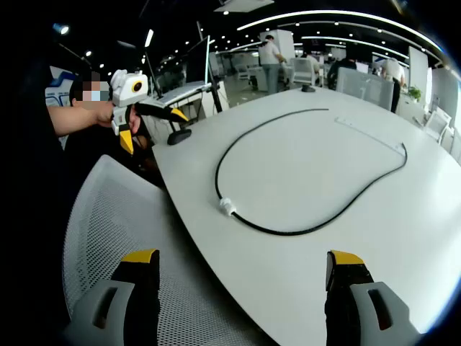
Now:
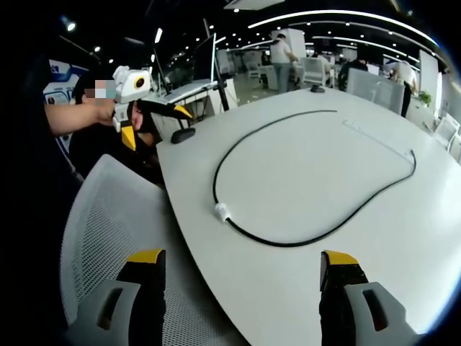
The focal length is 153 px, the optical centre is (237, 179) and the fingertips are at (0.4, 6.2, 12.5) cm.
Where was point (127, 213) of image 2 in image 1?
[129, 213]
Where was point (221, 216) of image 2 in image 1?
[227, 211]
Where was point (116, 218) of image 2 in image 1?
[119, 218]
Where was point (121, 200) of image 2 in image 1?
[122, 200]
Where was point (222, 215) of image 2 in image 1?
[228, 209]
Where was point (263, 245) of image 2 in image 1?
[269, 235]
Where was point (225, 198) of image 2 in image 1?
[229, 193]
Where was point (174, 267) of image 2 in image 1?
[181, 263]
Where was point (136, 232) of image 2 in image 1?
[140, 231]
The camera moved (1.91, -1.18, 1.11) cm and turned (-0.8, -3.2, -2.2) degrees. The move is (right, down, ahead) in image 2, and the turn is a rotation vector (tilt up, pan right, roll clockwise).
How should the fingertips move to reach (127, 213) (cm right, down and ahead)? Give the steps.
Match in image 1: (129, 213)
Lens distortion: too large to triangulate
Estimated depth ≈ 22.8 cm
Right of the camera ≈ -21.0 cm
Down from the camera ≈ 6.5 cm
Offset = (right, down, depth) − fingertips = (-21.0, 6.5, 22.8) − (0.4, 6.2, 12.5) = (-21.4, 0.3, 10.3) cm
Would the fingertips close on that exact spot? no
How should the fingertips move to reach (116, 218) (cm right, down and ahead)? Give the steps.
Match in image 1: (119, 218)
Lens distortion: too large to triangulate
Estimated depth ≈ 19.7 cm
Right of the camera ≈ -21.2 cm
Down from the camera ≈ 6.9 cm
Offset = (right, down, depth) − fingertips = (-21.2, 6.9, 19.7) − (0.4, 6.2, 12.5) = (-21.6, 0.7, 7.2) cm
Would the fingertips close on that exact spot? no
